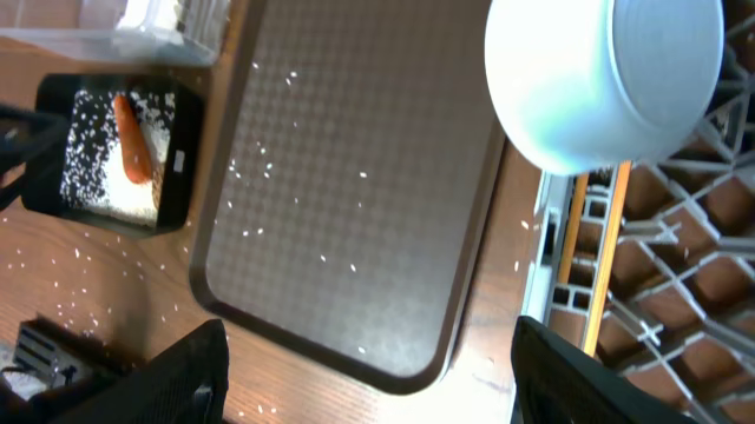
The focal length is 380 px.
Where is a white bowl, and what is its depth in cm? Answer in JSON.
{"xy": [604, 65], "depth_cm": 15.1}
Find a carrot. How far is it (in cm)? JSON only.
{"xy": [137, 164], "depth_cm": 44.7}
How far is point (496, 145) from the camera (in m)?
0.317
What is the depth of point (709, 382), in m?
0.254
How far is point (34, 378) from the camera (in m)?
0.506
